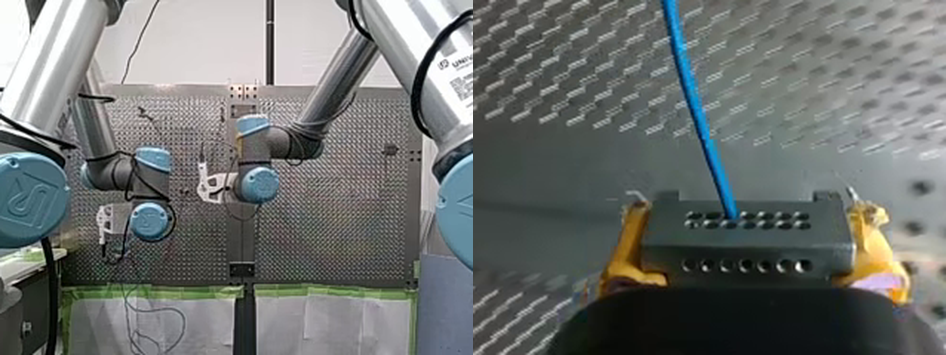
viewer distance to the point at (542, 78): 42.8 centimetres
viewer distance to the point at (532, 338): 46.3 centimetres
viewer distance to the point at (540, 216): 44.7 centimetres
viewer distance to the point at (596, 115): 42.8 centimetres
viewer distance to the point at (557, 212): 44.5 centimetres
viewer distance to the point at (687, 16): 40.6 centimetres
the point at (828, 121) ↔ the point at (532, 338) distance: 28.8 centimetres
